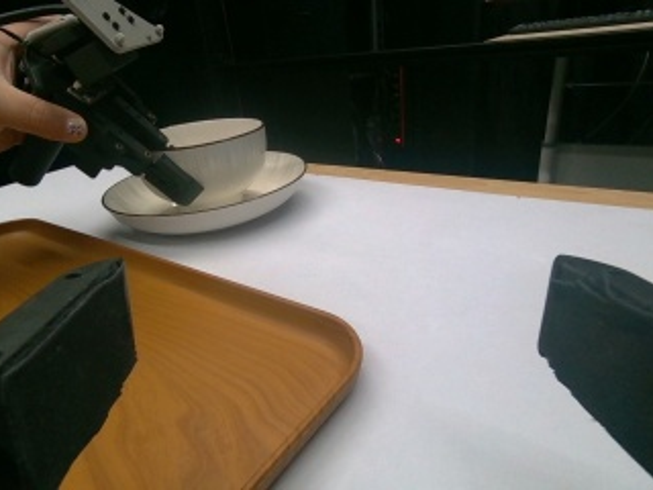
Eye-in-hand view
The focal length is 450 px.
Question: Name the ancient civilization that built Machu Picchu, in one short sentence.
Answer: Machu Picchu was built by the Inca.

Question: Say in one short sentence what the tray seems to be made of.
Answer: The tray seems to be made of wood.

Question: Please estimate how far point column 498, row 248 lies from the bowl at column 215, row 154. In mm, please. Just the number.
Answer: 209

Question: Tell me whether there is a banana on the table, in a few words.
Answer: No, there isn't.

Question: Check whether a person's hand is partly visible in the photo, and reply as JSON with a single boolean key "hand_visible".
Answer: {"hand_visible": true}

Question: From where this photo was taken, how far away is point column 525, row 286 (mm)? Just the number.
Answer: 250

